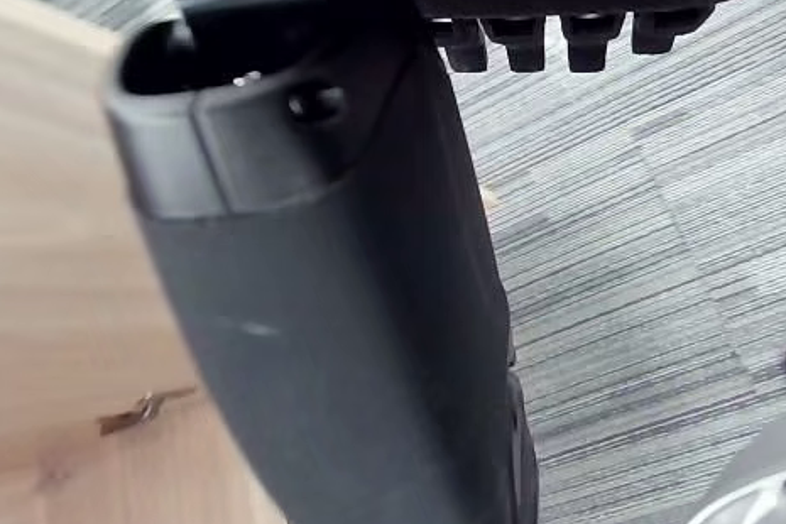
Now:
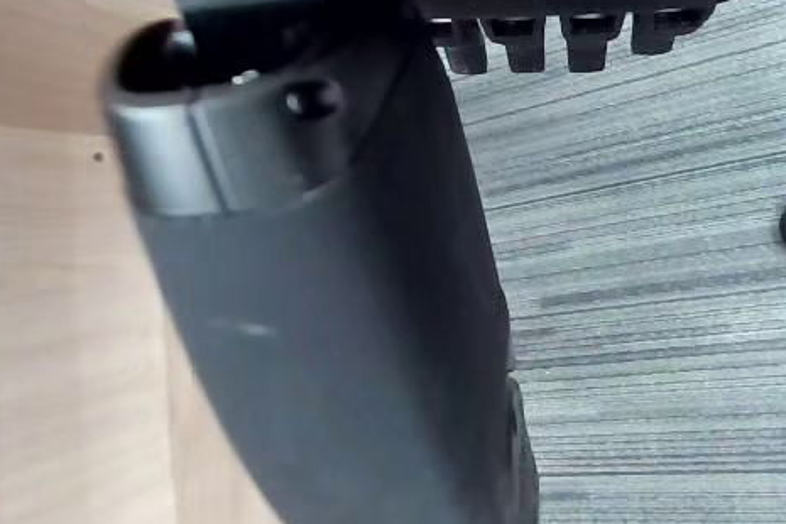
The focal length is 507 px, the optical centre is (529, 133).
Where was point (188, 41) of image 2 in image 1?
on the gripper
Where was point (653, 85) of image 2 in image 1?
[532, 353]
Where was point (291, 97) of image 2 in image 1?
on the gripper
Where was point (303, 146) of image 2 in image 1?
on the gripper
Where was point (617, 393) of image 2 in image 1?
out of view
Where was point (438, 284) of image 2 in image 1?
on the gripper
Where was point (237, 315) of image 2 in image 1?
on the gripper
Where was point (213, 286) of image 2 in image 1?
on the gripper
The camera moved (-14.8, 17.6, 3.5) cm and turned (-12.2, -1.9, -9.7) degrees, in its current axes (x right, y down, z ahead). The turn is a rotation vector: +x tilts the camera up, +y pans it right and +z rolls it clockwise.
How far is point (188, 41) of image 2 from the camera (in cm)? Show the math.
In image 1: it moves with the camera, so can't triangulate
Estimated depth ~ 6.0 cm
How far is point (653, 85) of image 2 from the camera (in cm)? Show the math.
In image 1: (532, 353)
Lens distortion: small
Without the rotation = (532, 353) rotated by (12.2, 1.9, 9.7) degrees = (522, 233)
Parallax in y = 233 - 85 = 148 px
Pixels from centre = 233 - 133 = 100 px
Depth = (focal length * move down - pixels from centre * move ahead) / parallax = (507 * 17.6 - 100 * 3.5) / 148 = (8923.2 - 350) / 148 = 8573.2 / 148 = 57.9 cm
